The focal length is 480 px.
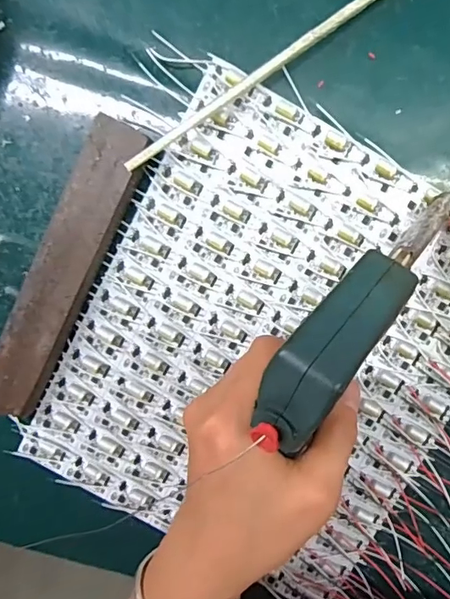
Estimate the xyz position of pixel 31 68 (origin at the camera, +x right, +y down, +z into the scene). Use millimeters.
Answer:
(-117, -142, 330)

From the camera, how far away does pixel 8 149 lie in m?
0.339

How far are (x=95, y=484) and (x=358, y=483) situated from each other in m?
0.185

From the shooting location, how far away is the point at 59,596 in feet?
4.345

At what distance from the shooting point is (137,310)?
33.5 cm

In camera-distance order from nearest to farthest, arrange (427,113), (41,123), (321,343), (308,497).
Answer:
(321,343) < (308,497) < (427,113) < (41,123)

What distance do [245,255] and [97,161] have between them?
105 mm

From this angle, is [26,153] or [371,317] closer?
[371,317]

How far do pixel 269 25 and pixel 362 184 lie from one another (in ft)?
0.358

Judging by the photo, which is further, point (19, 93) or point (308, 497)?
point (19, 93)

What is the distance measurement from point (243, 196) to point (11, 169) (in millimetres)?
152

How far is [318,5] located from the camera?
0.295 meters

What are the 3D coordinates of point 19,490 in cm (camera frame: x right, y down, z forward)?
(-14.8, 14.1, 36.8)

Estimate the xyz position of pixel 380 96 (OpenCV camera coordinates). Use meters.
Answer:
(0.096, -0.123, 0.293)

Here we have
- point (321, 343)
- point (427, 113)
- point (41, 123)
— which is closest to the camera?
point (321, 343)

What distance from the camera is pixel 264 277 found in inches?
12.31

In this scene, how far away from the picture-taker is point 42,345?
0.329m

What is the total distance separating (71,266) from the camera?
322mm

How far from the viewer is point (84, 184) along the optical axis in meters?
0.315

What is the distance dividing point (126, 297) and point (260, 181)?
0.379 feet

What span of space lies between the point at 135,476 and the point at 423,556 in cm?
20.9

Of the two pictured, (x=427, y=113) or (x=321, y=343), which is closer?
(x=321, y=343)

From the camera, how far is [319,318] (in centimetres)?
17.9
